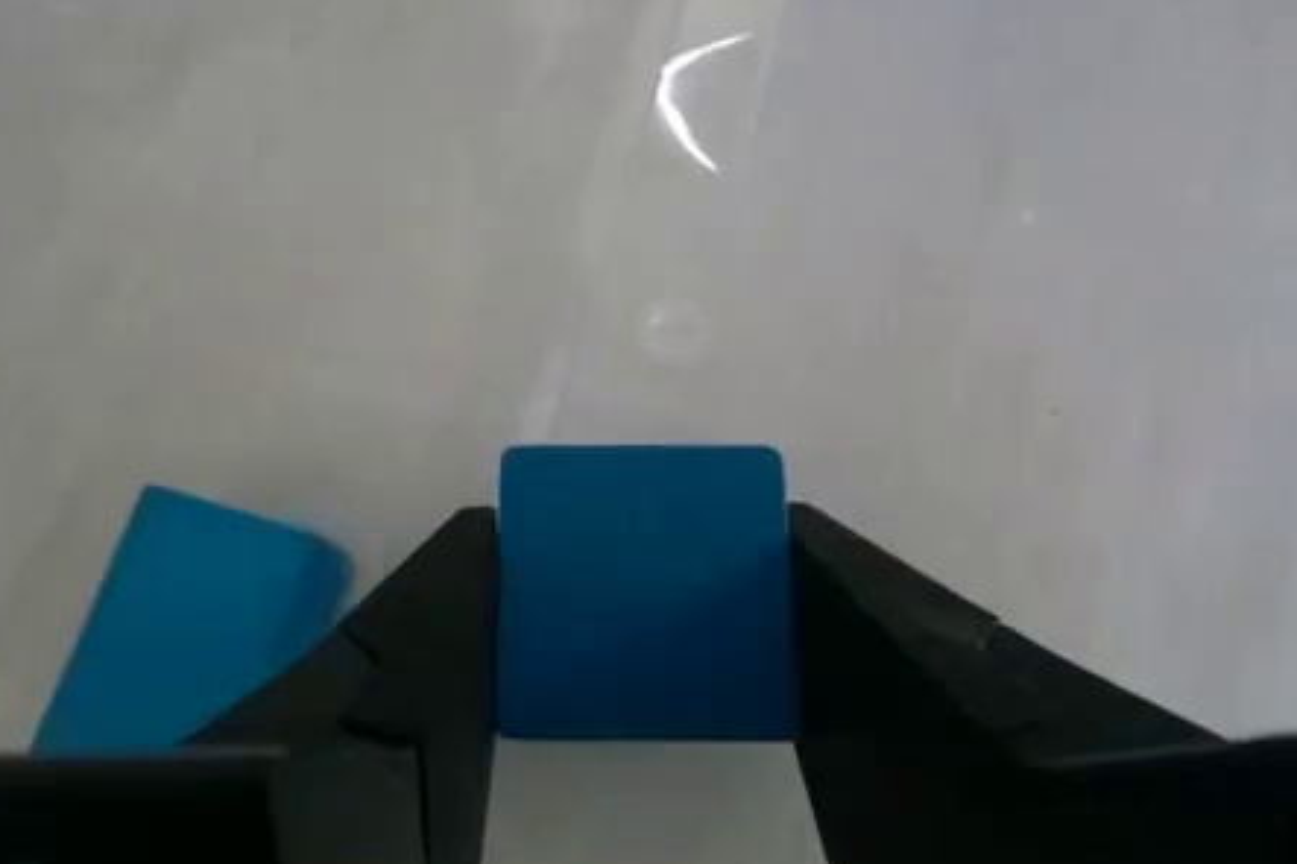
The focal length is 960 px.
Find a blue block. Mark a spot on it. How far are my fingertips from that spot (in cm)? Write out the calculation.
Where the fingertips would meet: pixel (658, 563), depth ~ 10.9 cm
Blue block: pixel (645, 555), depth ~ 9.5 cm
Ahead = object depth - fingertip depth = 9.5 - 10.9 = -1.4 cm
Right of the fingertips ~ -0.3 cm
Down from the fingertips ~ -0.3 cm
Straight-line distance = sqrt(ahead**2 + right**2 + down**2) = sqrt((-1.4)**2 + (-0.3)**2 + (-0.3)**2) = 1.5 cm
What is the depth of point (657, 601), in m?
0.094
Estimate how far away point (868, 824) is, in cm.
8.0
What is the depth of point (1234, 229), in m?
0.128
